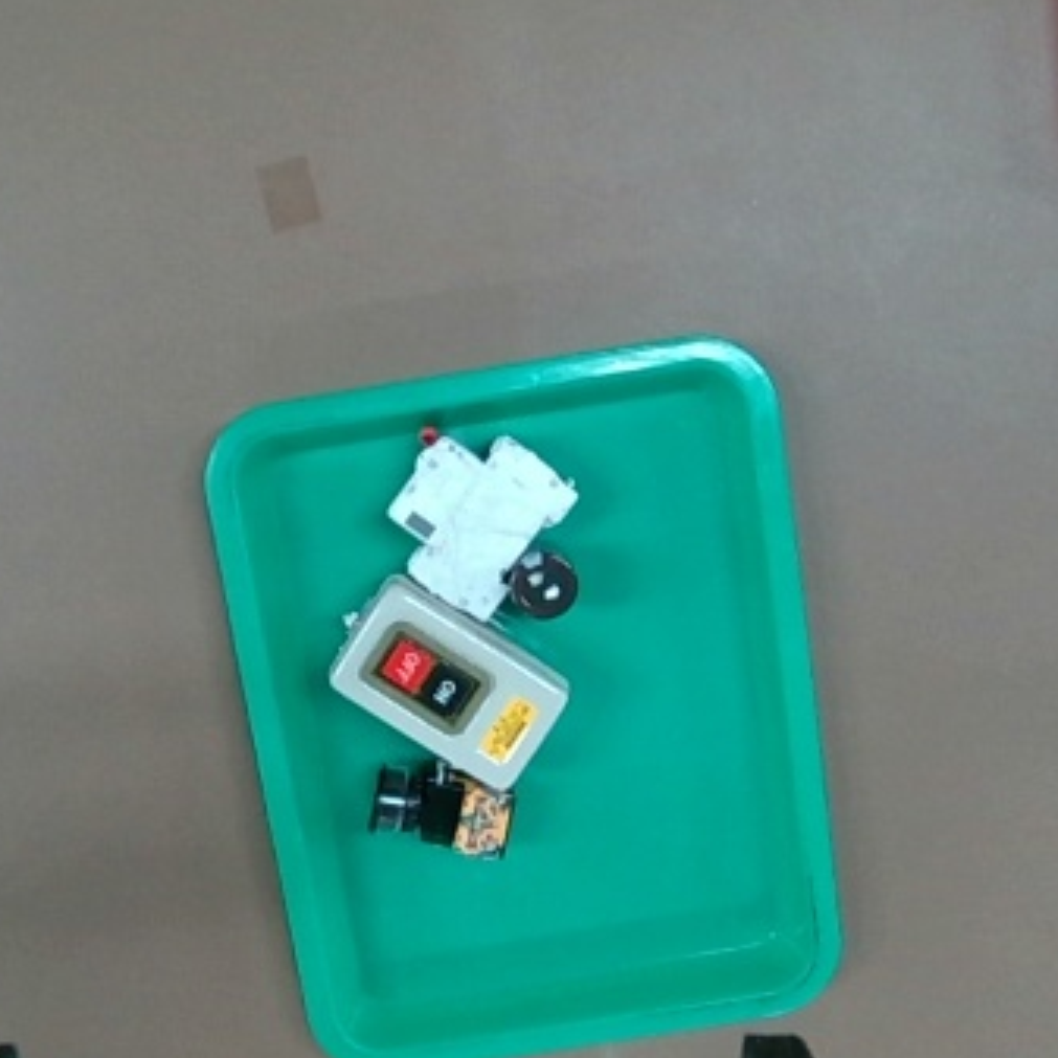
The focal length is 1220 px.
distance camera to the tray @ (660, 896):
615 mm.
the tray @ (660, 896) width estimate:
264 mm.
